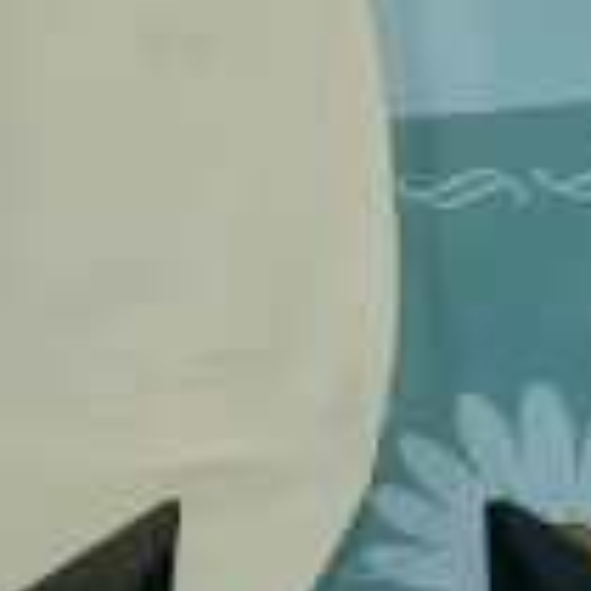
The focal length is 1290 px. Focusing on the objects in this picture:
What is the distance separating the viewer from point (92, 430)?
1.353 feet

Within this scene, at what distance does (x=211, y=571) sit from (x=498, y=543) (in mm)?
246

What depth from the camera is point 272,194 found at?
35.9 centimetres

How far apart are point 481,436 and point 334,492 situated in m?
0.05

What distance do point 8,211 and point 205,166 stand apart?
6.6 centimetres

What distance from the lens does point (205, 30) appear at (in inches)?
13.54

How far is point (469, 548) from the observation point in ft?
1.28

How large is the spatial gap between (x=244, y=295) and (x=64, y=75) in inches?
3.16

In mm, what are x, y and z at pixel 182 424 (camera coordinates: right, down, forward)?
(-35, 40, 400)

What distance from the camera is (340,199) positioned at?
353 mm

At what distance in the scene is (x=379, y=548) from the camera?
0.40 m

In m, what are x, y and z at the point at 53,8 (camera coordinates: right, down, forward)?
(-0.066, -0.078, 0.353)

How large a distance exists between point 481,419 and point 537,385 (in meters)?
0.02

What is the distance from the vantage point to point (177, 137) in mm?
360

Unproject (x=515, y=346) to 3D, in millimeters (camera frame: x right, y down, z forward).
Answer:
(61, 14, 358)

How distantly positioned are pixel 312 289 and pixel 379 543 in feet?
0.29

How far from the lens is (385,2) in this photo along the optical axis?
32.8 cm

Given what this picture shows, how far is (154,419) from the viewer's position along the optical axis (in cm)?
40.3
